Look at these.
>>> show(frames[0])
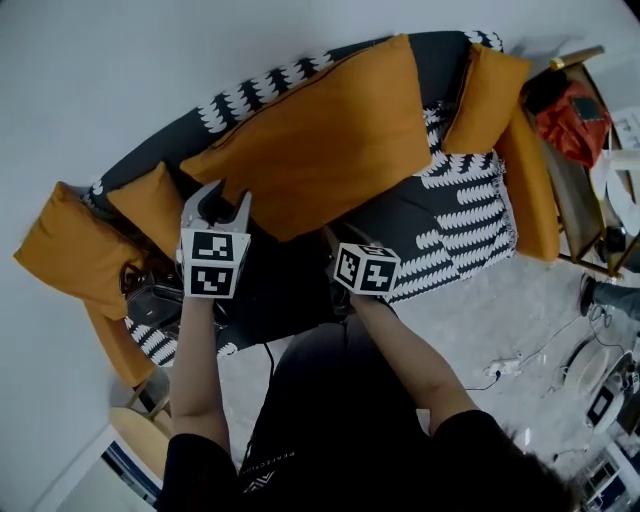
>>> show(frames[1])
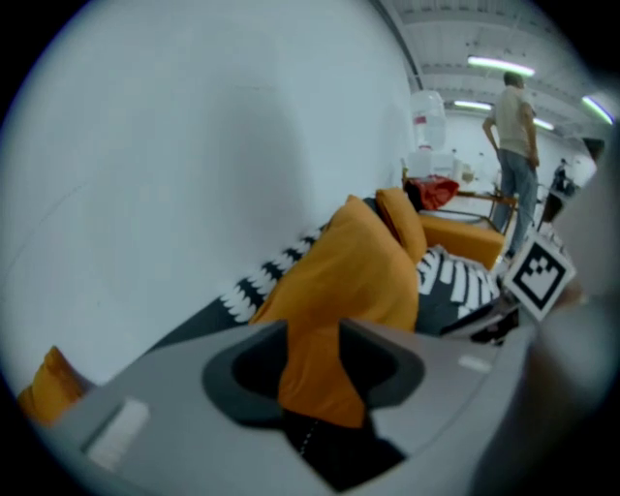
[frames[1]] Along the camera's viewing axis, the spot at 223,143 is 20.4 cm out.
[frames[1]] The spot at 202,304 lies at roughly 24.2 cm from the camera.
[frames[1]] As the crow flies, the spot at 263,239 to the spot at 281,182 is 13.6 cm.
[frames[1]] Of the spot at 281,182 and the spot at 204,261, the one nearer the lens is the spot at 204,261.
